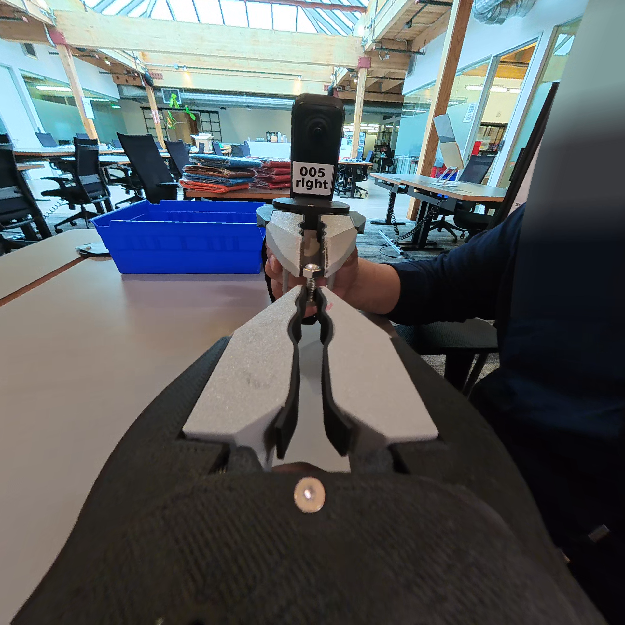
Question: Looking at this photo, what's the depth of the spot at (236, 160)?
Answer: Estimated at 1540 mm.

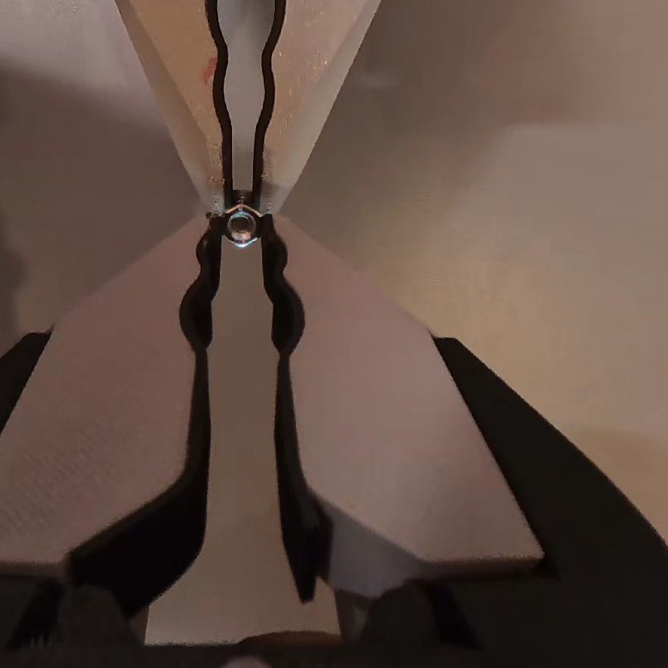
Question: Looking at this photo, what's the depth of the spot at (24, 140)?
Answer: Estimated at 232 mm.

